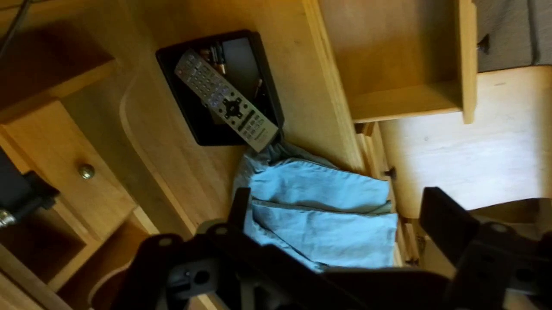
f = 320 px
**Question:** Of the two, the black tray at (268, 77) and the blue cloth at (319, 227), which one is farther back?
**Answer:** blue cloth

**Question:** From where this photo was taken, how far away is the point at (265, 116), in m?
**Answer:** 0.489

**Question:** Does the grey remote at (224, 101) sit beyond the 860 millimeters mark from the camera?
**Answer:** No.

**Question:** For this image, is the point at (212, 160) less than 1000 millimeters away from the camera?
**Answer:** Yes.

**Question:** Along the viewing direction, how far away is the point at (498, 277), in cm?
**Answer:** 8.4

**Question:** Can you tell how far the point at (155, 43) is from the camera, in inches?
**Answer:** 20.4

